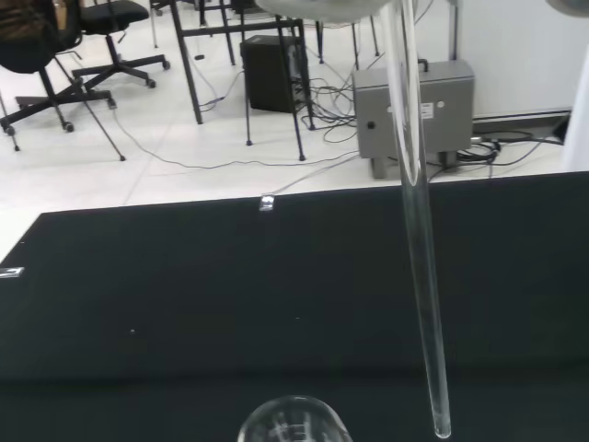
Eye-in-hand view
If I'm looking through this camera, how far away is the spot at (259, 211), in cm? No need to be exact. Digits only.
79
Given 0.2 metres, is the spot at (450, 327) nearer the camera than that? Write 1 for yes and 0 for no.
0
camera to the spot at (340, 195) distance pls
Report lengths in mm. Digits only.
797
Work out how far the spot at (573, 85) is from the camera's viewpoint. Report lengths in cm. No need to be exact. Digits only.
233
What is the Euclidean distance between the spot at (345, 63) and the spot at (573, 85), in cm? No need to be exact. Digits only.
150
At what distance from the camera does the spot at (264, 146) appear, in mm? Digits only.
2654
